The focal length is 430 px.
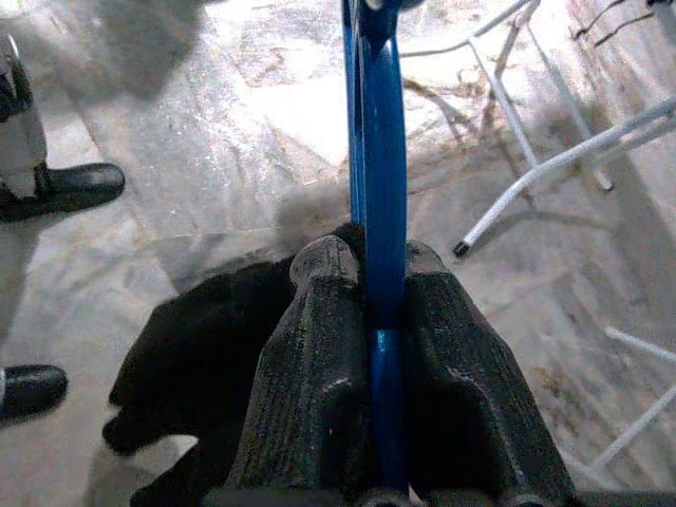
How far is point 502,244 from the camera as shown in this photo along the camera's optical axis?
975 mm

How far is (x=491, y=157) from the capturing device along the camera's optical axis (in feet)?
3.378

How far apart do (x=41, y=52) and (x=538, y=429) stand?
2.948 ft

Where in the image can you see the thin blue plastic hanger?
(383, 190)

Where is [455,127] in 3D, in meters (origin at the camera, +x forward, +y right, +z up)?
(1.011, 0.279, 0.284)

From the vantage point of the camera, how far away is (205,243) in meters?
0.732

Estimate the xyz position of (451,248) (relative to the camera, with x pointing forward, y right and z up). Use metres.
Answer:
(0.924, 0.246, -0.001)

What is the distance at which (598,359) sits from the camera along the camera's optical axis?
3.271 ft

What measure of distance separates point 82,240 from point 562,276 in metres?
0.997

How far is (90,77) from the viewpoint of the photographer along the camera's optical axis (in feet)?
2.389

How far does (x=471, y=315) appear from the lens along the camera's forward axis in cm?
6.6

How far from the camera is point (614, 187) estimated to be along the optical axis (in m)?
1.168

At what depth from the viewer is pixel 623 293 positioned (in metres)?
1.082

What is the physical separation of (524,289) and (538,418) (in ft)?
3.263

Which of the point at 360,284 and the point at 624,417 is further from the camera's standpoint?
the point at 624,417

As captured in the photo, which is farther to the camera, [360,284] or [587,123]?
[587,123]

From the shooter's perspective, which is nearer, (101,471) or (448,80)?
(101,471)

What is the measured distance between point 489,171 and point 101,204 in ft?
2.669
